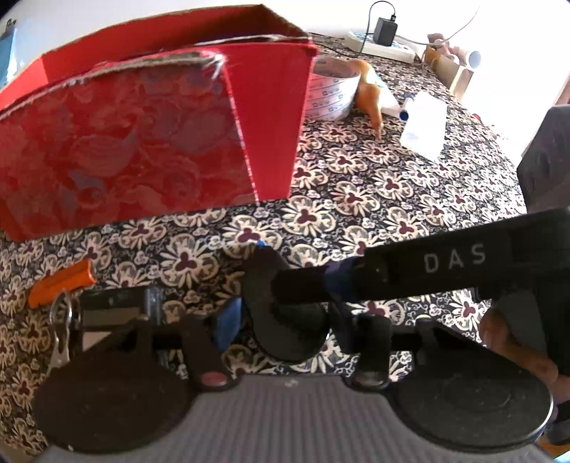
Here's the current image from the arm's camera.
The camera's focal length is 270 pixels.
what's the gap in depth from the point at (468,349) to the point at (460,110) 0.33 meters.
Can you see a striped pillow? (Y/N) N.
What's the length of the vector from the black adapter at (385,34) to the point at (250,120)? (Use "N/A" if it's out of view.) 0.52 meters.
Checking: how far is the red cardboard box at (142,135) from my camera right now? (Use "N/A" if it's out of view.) 0.13 meters.
